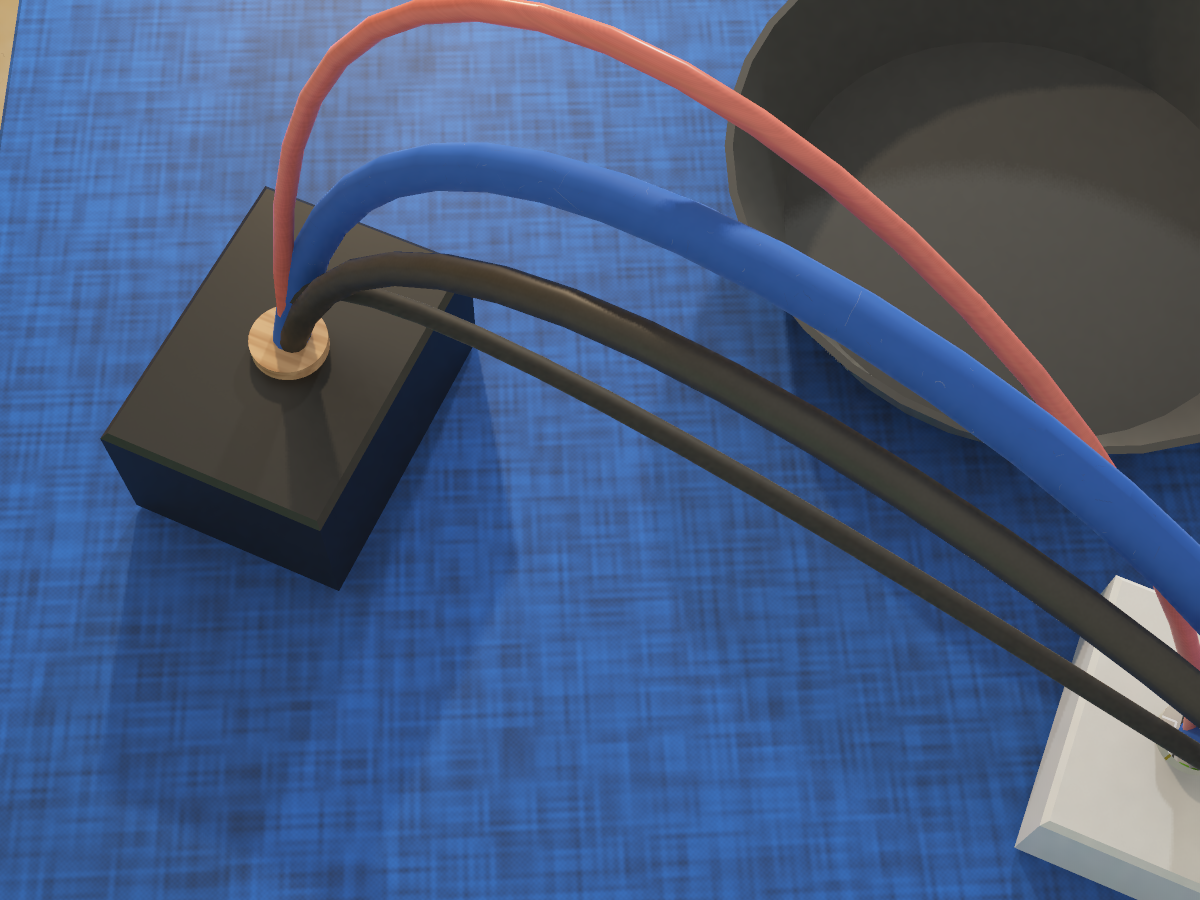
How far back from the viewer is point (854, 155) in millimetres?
633

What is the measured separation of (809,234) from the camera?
61.6 centimetres

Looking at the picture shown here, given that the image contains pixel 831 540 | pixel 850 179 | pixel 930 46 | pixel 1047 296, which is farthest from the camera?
pixel 930 46

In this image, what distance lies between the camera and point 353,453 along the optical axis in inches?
20.11

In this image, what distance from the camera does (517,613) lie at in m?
0.546

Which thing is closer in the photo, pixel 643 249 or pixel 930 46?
pixel 643 249

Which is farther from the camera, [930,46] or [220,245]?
[930,46]

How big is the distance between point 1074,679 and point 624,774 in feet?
0.522

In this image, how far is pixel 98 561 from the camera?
1.805 ft

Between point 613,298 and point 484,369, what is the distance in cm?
5.8

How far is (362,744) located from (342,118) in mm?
259

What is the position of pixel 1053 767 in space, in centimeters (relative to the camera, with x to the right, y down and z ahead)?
(14.3, 10.0, 50.1)

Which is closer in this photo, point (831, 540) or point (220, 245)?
point (831, 540)

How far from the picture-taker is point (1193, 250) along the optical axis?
0.617m

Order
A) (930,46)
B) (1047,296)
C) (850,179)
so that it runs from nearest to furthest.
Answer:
1. (850,179)
2. (1047,296)
3. (930,46)

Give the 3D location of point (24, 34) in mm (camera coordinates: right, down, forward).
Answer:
(-237, -171, 654)

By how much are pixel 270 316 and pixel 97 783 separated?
0.162 m

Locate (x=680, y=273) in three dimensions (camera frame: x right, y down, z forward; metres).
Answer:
(0.031, -0.068, 0.611)

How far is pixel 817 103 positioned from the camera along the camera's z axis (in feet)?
2.098

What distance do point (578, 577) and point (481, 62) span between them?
231 mm

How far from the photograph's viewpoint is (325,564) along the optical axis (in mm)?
527

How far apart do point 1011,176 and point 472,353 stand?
0.226 m

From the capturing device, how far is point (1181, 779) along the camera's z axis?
1.614ft
